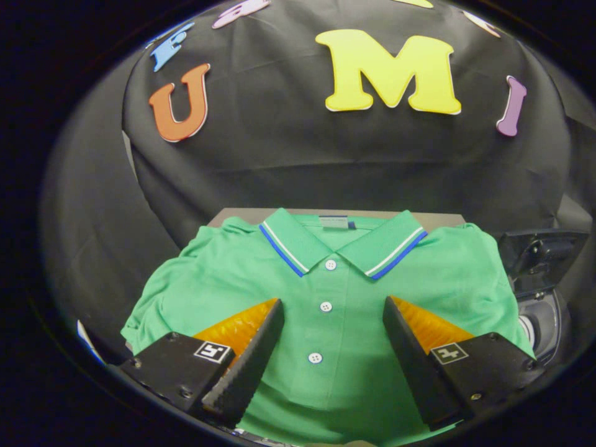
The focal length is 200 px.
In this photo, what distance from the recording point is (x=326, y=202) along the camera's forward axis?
651 millimetres

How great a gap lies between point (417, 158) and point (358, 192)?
0.719ft

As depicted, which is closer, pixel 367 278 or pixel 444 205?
pixel 367 278

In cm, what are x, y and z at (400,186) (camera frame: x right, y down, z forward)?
(29.7, -12.9, 52.7)

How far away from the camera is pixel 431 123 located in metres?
0.382

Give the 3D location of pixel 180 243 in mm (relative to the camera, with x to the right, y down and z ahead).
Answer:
(-768, 135, 1112)

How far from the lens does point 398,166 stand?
494 millimetres

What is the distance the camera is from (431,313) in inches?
3.72

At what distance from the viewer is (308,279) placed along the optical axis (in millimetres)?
165

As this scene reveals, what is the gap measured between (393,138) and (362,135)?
0.088m

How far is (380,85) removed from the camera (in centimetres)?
35.5

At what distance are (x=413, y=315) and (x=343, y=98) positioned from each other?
546 mm

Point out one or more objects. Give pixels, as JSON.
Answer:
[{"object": "green polo shirt", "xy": [333, 292]}, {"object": "collar", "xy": [343, 245]}, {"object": "bench", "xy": [439, 218]}, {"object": "dark machine", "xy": [541, 279]}]

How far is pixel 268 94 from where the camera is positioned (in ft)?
1.514

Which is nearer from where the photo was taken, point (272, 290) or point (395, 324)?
point (395, 324)

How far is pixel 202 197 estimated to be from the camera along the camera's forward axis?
82.8 cm

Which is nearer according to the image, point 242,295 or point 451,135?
point 242,295

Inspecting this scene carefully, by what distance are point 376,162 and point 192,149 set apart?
0.692 m
